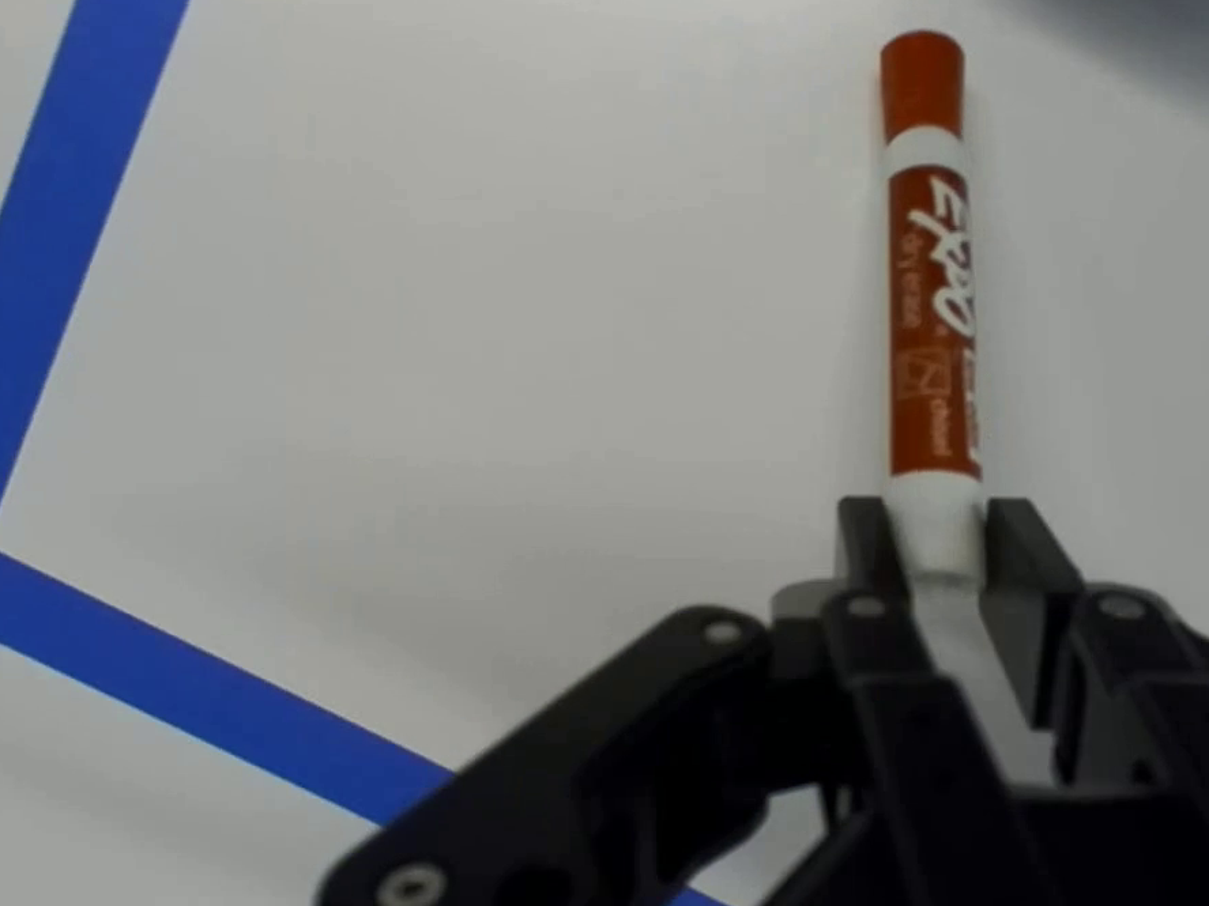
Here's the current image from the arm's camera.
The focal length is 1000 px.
Looking through the camera, the marker located at <934, 499> is about 6.7 in away.
Width-wise, the marker located at <934, 499> comes in at 0.6 in.
